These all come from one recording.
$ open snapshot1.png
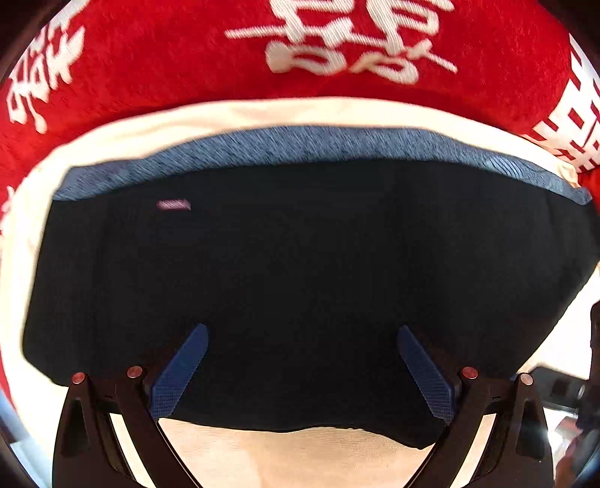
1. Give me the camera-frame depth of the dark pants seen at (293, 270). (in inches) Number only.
5.1
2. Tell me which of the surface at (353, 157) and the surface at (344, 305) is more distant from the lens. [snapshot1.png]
surface at (353, 157)
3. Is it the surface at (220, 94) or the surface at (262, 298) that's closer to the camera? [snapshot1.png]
surface at (262, 298)
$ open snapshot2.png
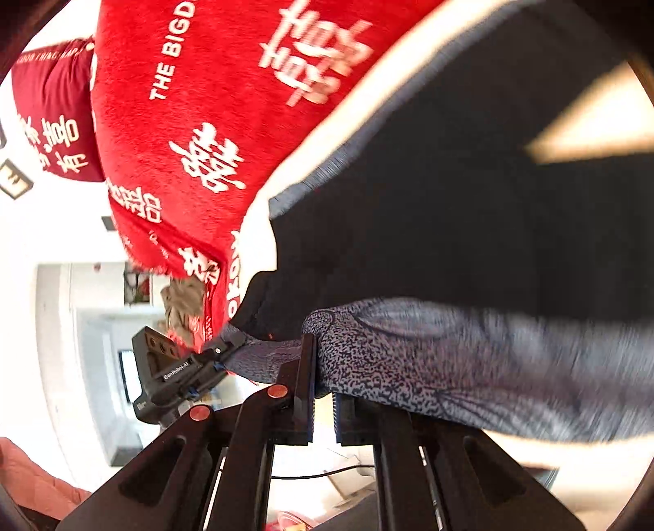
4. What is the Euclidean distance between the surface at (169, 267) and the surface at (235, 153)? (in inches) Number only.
45.0
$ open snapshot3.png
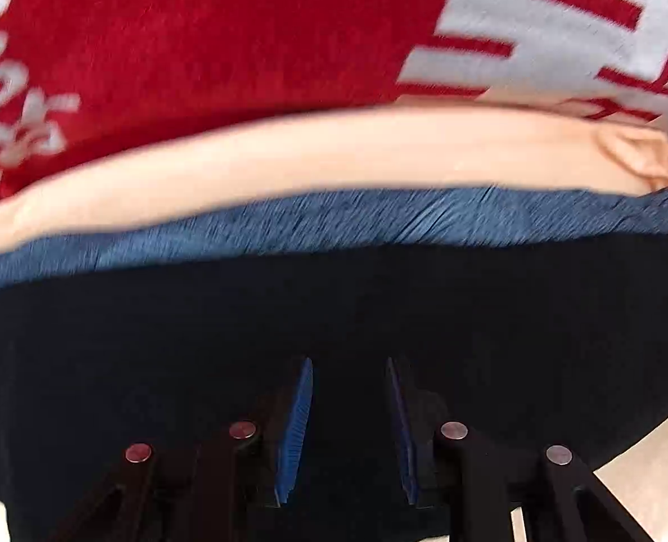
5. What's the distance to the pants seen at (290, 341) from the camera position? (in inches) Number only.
6.2
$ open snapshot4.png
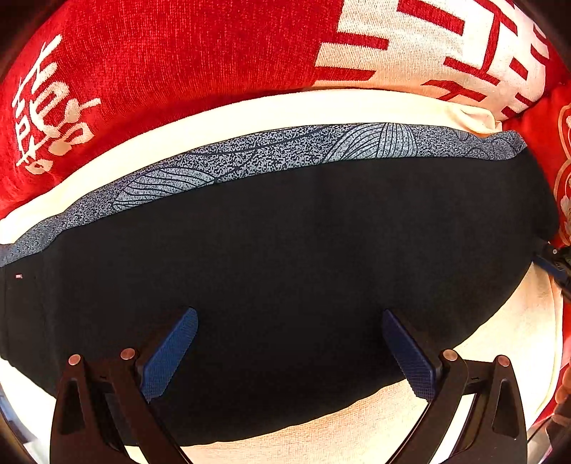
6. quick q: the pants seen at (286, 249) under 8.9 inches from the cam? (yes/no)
Yes
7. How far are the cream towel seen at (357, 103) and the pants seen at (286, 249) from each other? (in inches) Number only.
4.7
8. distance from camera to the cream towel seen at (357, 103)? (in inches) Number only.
5.1
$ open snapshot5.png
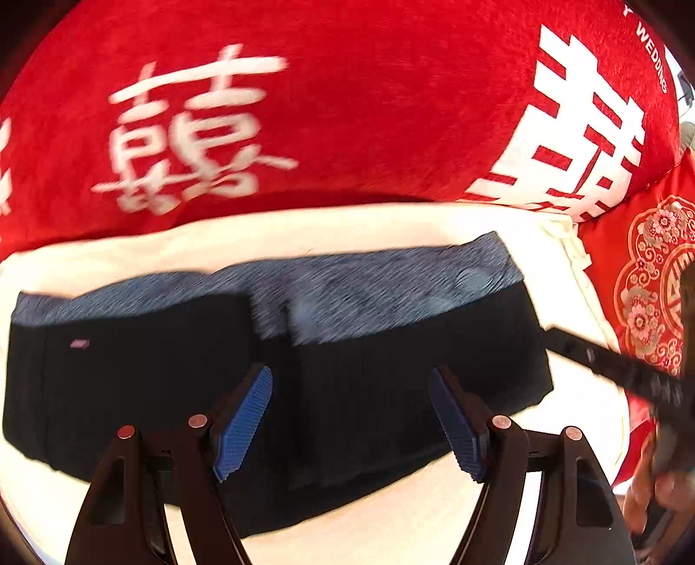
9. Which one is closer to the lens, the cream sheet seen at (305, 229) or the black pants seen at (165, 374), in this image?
black pants
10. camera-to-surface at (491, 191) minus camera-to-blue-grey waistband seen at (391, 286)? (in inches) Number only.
2.0
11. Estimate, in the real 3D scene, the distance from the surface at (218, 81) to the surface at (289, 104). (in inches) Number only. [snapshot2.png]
5.6
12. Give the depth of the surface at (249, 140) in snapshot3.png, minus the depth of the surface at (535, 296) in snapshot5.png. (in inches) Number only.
-3.5
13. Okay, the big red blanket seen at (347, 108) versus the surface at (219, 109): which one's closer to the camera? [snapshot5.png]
surface at (219, 109)
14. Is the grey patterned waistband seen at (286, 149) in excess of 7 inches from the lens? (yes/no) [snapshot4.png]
No
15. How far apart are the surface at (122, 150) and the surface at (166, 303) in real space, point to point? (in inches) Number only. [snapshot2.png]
48.5
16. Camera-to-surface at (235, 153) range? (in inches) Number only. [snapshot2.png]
18.1
